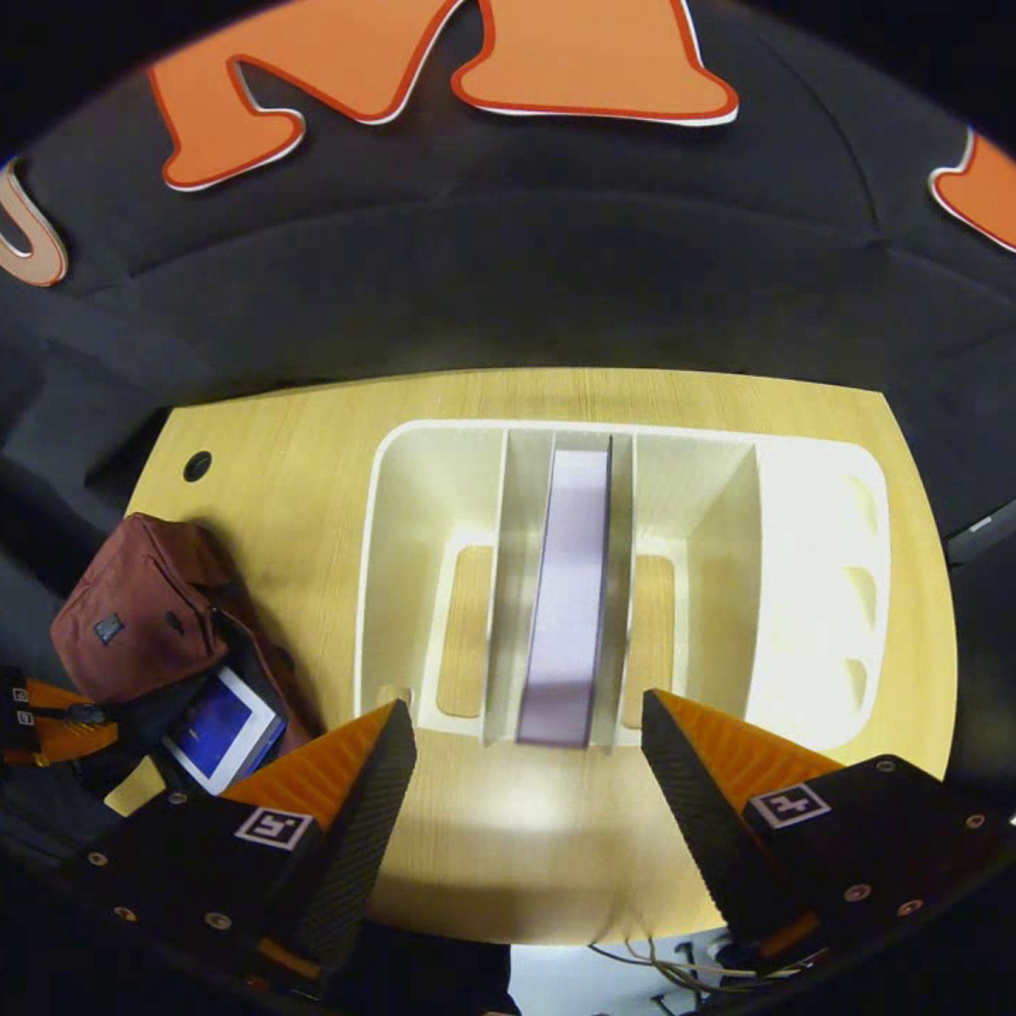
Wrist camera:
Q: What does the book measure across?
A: 0.028 meters
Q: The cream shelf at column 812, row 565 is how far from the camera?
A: 0.232 meters
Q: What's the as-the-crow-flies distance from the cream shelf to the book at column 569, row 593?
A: 0.171 meters
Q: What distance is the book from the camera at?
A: 0.181 meters
